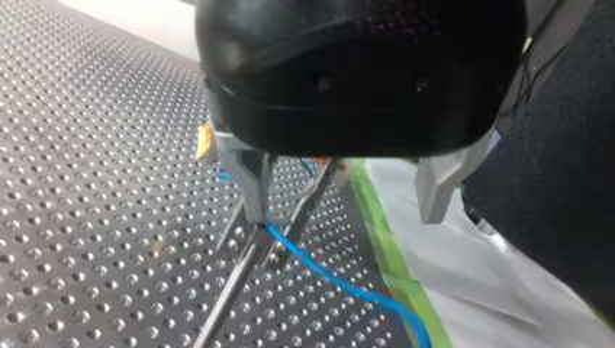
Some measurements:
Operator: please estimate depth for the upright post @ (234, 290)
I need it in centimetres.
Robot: 20.5cm.
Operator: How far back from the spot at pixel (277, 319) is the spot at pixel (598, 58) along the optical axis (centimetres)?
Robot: 42.1cm.
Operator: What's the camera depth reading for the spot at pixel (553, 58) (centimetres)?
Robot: 112.2cm.
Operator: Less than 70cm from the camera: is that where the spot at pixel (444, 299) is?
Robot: Yes.
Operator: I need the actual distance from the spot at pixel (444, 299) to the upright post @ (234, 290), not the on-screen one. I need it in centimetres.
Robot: 33.1cm.
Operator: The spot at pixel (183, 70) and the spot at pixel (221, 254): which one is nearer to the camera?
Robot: The spot at pixel (221, 254).
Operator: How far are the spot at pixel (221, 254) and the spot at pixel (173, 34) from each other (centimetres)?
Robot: 62.3cm.
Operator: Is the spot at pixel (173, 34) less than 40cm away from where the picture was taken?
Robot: No.
